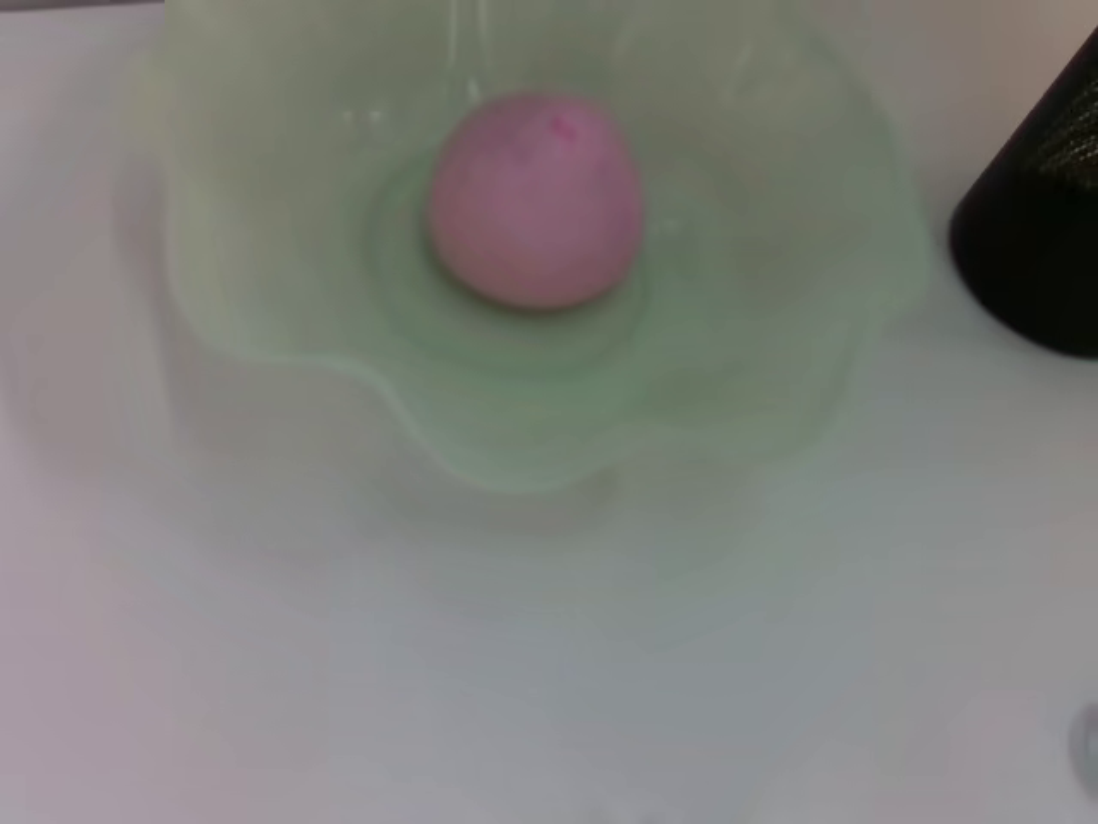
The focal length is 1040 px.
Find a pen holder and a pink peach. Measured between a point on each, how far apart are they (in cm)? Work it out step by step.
Pen holder: pixel (1038, 239), depth ~ 33.6 cm
Pink peach: pixel (537, 201), depth ~ 28.9 cm
Difference across the image ~ 15.9 cm
Depth difference = 33.6 - 28.9 = 4.7 cm
Straight-line distance = sqrt(difference across the image**2 + depth difference**2) = sqrt(15.9**2 + 4.7**2) = 16.6 cm
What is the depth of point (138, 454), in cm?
27.9
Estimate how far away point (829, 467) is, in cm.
31.9
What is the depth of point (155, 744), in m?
0.24
